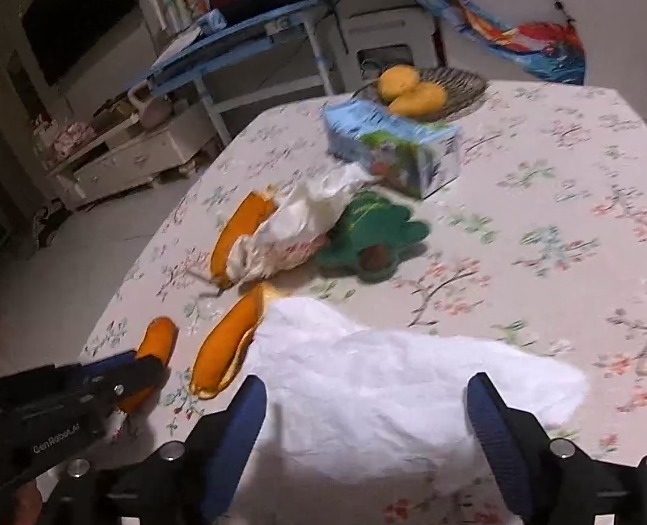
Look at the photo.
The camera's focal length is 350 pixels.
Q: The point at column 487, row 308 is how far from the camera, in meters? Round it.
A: 0.16 m
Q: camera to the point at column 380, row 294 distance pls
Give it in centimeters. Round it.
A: 19 cm
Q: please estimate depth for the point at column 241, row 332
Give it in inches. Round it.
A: 7 in
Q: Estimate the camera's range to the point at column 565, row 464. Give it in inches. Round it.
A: 2 in
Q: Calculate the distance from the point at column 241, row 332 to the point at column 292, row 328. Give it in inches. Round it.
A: 1 in
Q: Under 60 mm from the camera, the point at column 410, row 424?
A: Nope
